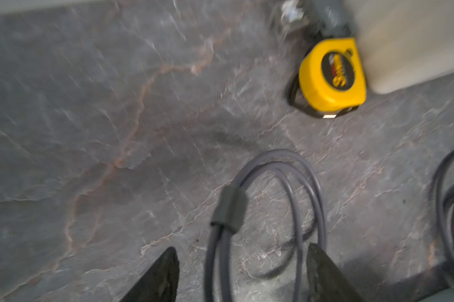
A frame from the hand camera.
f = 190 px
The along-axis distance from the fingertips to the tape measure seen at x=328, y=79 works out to 10.8 centimetres.
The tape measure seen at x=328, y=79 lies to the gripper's right.
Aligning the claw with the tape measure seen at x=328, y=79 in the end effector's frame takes 7.4 centimetres right and 6.4 centimetres up.
